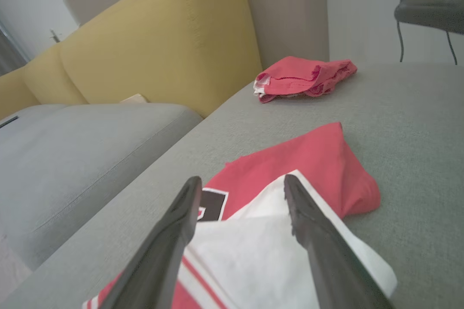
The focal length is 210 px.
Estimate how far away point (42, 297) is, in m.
0.211
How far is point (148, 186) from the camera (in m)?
0.312
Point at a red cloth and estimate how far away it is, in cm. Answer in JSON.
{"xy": [316, 153], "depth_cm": 20.7}
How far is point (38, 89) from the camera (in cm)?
170.7
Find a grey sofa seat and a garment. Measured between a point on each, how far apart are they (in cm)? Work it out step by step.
Grey sofa seat: pixel (64, 157), depth ≈ 54.5 cm
Garment: pixel (295, 76), depth ≈ 35.8 cm
Difference across the image ≈ 58.0 cm
Depth difference = 54.5 - 35.8 = 18.7 cm
Straight-line distance = √(difference across the image² + depth difference²) = √(58.0² + 18.7²) = 60.9 cm
